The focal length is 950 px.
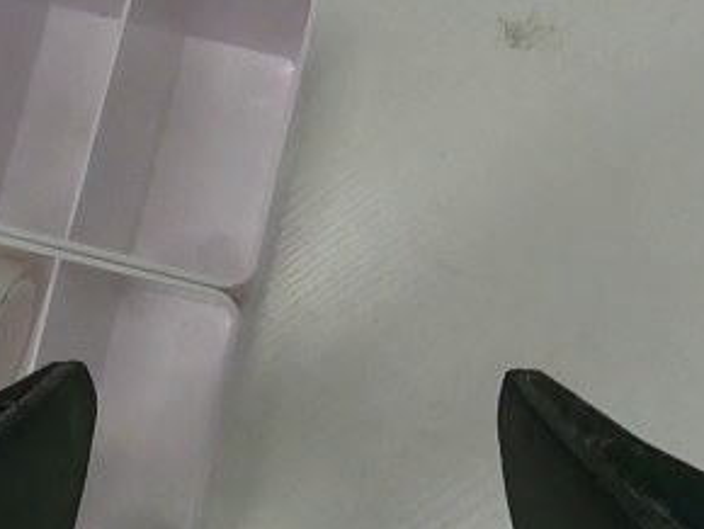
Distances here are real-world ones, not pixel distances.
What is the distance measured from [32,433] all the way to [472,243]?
0.24 metres

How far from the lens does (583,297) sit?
1.127ft

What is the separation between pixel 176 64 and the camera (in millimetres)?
330

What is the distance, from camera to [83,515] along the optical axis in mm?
324

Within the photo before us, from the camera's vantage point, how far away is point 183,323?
33.1 centimetres

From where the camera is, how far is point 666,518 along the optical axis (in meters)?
0.09

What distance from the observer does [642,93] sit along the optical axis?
351 millimetres

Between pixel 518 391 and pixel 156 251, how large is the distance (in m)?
0.22

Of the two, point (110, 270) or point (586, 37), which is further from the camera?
point (586, 37)

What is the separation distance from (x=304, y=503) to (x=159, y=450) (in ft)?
0.18

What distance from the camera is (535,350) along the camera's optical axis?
13.42 inches

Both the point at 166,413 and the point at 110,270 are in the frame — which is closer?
the point at 110,270

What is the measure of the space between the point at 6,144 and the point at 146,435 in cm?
11.0

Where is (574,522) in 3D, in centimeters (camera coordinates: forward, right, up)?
(10.6, 2.5, -2.9)

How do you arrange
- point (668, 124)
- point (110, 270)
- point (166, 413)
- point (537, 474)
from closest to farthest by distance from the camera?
1. point (537, 474)
2. point (110, 270)
3. point (166, 413)
4. point (668, 124)

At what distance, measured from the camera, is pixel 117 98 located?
0.26 m

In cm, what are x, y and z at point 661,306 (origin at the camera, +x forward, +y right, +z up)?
(34.5, 11.2, -1.6)
